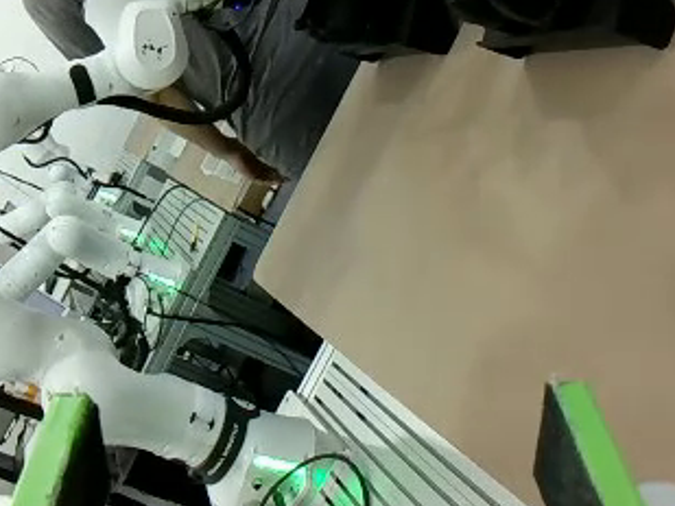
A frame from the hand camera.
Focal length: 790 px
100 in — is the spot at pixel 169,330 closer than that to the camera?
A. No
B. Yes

B. Yes

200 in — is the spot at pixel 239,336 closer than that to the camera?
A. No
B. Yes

B. Yes

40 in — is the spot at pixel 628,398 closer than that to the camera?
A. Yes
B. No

A. Yes

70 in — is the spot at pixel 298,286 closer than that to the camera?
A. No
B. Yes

B. Yes

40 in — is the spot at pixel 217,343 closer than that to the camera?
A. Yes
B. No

B. No

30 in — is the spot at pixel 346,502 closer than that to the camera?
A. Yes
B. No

B. No

